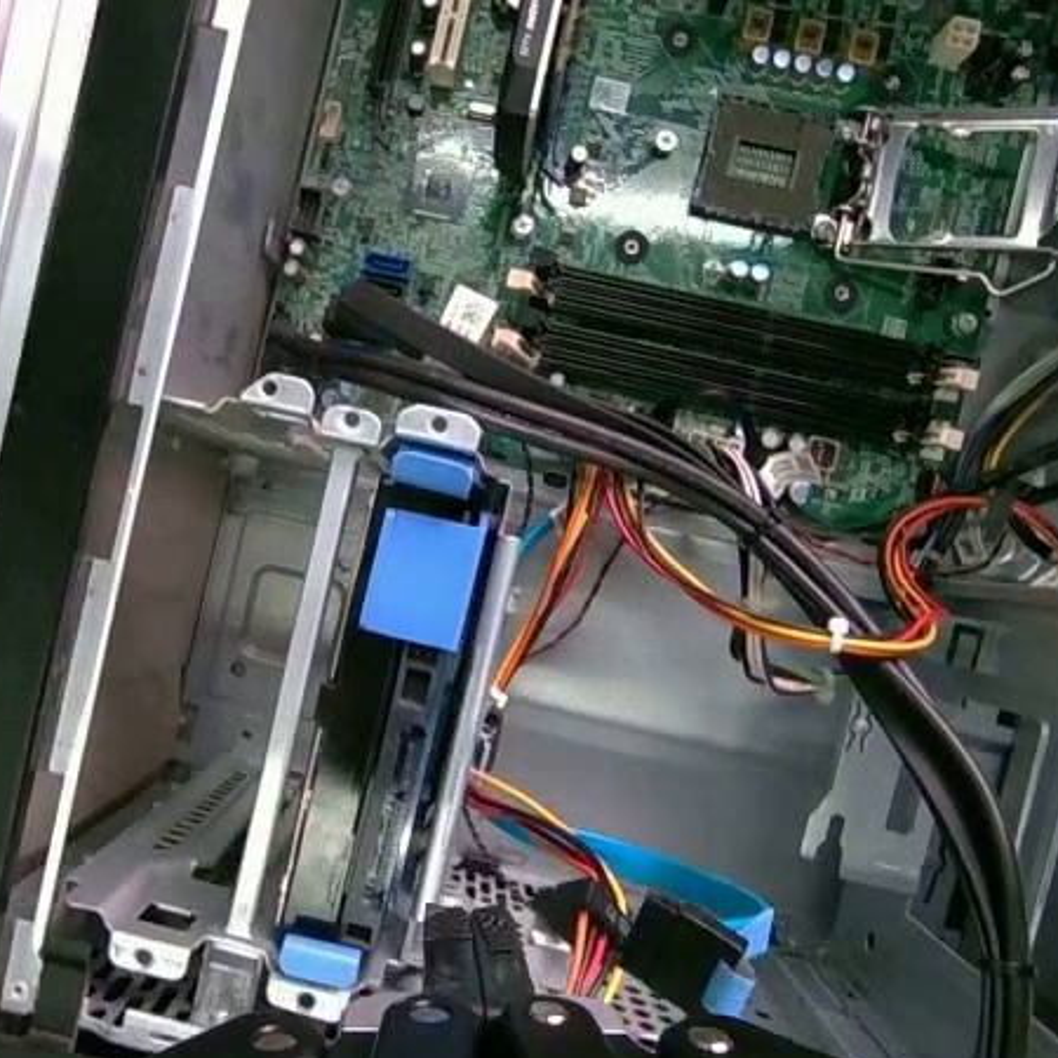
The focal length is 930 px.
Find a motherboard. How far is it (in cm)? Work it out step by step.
Location: (607, 186)
Opposite edges: (315, 120), (987, 274)
Size in pixels = sqrt((987 - 315)^2 + (274 - 120)^2) = 689 px
True size: about 23.6 cm
Distance = focal length * true size / size in pixels = 930 * 23.6 / 689 = 31.9 cm
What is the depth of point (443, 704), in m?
0.20
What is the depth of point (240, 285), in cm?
30.4
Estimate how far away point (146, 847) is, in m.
0.24
